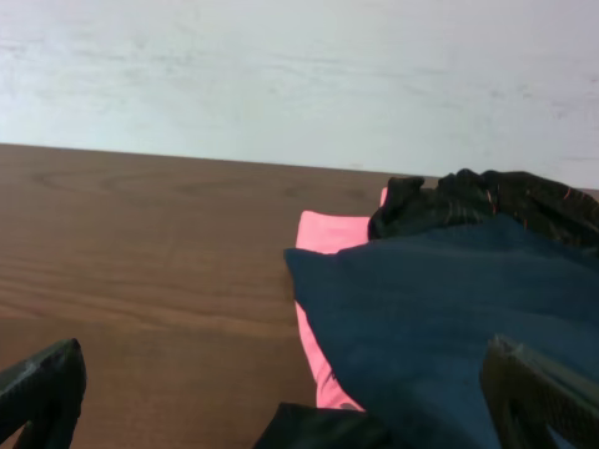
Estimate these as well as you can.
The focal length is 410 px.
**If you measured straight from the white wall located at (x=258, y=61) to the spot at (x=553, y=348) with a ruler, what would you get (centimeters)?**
approximately 45.4 centimeters

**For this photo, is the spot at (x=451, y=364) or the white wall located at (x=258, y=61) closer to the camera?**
the spot at (x=451, y=364)

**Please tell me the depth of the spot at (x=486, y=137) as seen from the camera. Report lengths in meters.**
approximately 0.582 meters

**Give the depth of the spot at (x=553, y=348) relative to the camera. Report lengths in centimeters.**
approximately 27.1 centimeters

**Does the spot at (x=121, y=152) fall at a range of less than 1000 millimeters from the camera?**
yes

